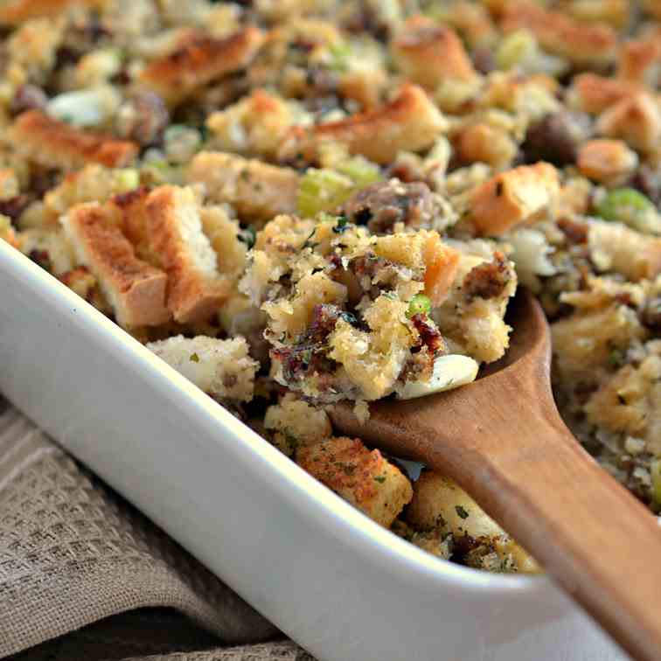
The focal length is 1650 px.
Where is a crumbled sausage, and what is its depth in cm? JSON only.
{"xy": [392, 205], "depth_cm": 34.1}
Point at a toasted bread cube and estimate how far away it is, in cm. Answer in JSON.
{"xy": [373, 129], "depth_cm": 37.6}
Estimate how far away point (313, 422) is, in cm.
32.2
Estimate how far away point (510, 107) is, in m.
0.403
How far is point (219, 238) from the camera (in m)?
0.355
